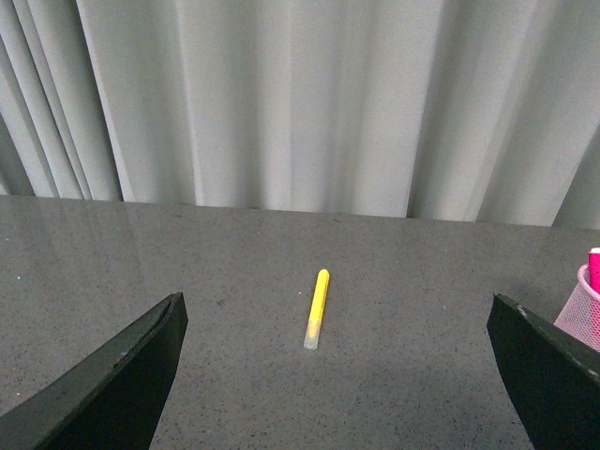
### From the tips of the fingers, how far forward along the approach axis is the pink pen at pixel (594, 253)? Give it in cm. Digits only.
25

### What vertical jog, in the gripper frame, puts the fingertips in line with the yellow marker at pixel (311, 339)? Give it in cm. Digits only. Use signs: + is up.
-25

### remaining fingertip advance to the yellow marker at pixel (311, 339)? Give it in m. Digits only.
0.23

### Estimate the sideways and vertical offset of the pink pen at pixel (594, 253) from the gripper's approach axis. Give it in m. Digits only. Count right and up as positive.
(+0.31, -0.15)

